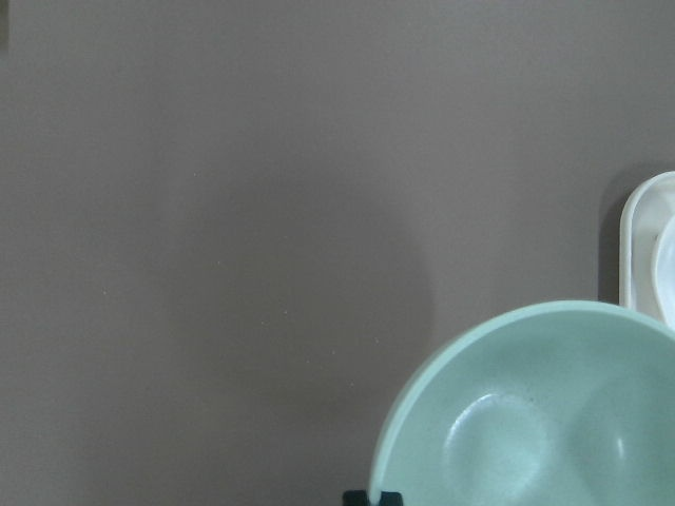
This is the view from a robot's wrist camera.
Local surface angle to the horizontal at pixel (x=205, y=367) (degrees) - 0 deg
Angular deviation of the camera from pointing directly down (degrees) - 8 deg
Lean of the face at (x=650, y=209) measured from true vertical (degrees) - 84 deg
